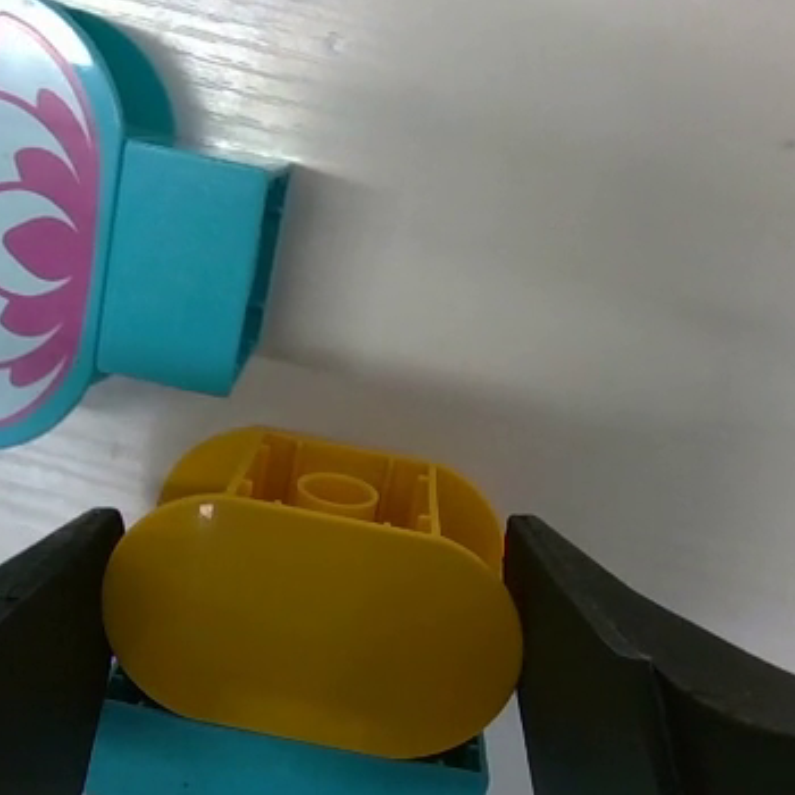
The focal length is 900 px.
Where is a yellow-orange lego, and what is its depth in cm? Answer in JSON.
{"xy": [310, 591], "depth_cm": 12.2}
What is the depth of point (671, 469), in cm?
15.7
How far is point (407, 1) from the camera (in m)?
0.136
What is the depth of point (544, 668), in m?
0.116
